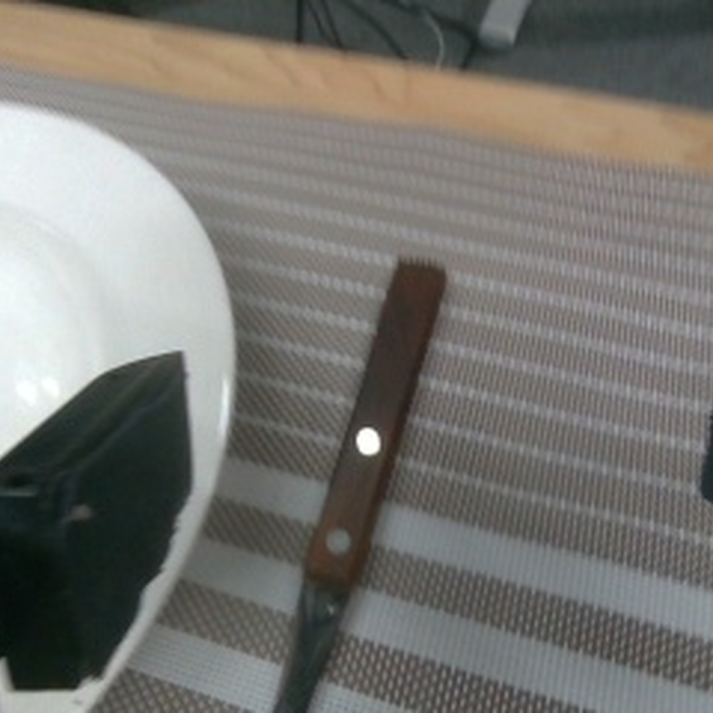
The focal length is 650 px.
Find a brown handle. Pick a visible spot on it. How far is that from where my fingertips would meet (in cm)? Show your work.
Where the fingertips would meet: at (433, 393), depth ~ 11.2 cm
Brown handle: at (337, 557), depth ~ 15.7 cm
Forward = object depth - fingertip depth = 15.7 - 11.2 = 4.5 cm
Right of the fingertips ~ -2.0 cm
Down from the fingertips ~ 4.2 cm
Total distance = sqrt(forward**2 + right**2 + down**2) = sqrt(4.5**2 + (-2.0)**2 + 4.2**2) = 6.5 cm
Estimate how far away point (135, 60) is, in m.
0.295
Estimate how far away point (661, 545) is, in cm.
16.3
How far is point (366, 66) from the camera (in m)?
0.288
